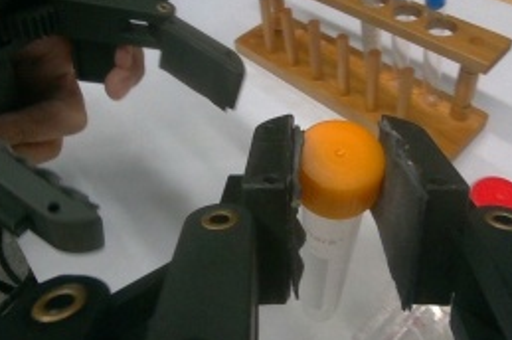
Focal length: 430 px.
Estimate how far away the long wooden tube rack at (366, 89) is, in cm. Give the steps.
Actual size ≈ 19.0 cm
Edges: (262, 15), (473, 95)
Apparent size = √((473 - 262)² + (95 - 15)²) = 226 px
Distance = focal length · actual size / apparent size = 430 · 19.0 / 226 = 36.2 cm
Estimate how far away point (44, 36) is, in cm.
17.5
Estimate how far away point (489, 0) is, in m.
0.471
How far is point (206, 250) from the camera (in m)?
0.062
